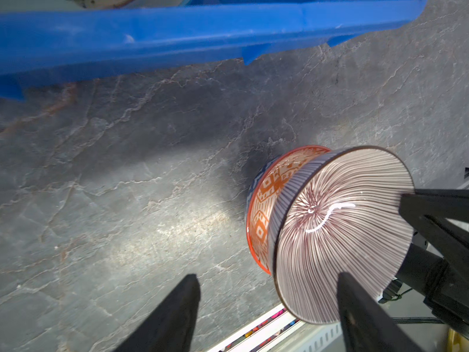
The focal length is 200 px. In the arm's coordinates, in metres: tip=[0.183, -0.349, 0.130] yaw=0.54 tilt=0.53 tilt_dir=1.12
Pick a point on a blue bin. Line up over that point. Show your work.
Blue bin: at (38, 48)
Spot straight below the gripper: (209, 207)
Offset right in the image ≈ -0.070 m
Offset up in the image ≈ 0.092 m
Image right, in the arm's axes = (cos(yaw), sin(yaw)) = (cos(0.54), sin(0.54)) = (0.858, 0.514)
Image up, in the arm's axes = (-sin(yaw), cos(yaw)) = (-0.514, 0.858)
Move = offset right × image right + offset up × image up = -0.070 × (0.858, 0.514) + 0.092 × (-0.514, 0.858) = (-0.107, 0.043) m
Target = tip + move = (0.183, -0.349) + (-0.107, 0.043) = (0.076, -0.306) m
Distance to move = √((-0.107)² + 0.043²) = 0.115 m
Lined up already (within 0.02 m)? 0.115 ≥ 0.02, so no
